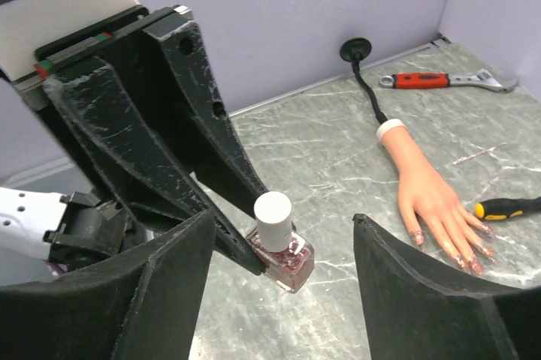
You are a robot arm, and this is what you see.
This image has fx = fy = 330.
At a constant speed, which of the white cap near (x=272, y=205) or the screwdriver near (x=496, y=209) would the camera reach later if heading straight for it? The screwdriver
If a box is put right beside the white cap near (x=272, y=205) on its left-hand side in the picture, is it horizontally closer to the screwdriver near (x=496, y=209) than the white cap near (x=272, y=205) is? No
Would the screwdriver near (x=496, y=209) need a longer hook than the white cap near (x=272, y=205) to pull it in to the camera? Yes
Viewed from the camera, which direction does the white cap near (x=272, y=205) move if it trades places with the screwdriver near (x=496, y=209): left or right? Right
